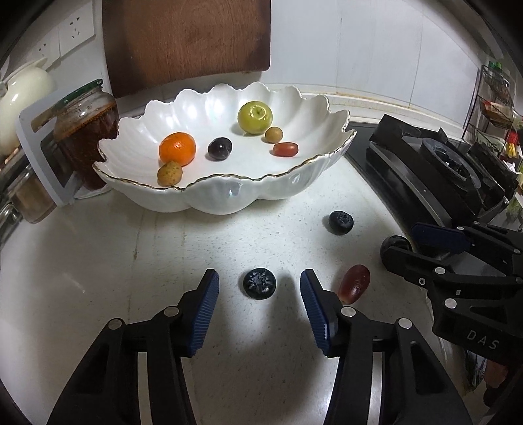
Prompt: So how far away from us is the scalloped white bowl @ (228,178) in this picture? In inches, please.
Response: 4.0 in

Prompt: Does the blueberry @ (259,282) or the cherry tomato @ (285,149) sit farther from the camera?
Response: the cherry tomato

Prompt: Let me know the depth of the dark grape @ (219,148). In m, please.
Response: 0.210 m

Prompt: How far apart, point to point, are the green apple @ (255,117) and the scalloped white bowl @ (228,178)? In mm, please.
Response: 177 mm

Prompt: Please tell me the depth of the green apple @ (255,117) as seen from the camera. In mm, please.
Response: 236 mm

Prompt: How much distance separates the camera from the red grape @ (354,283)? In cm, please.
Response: 12.2 cm

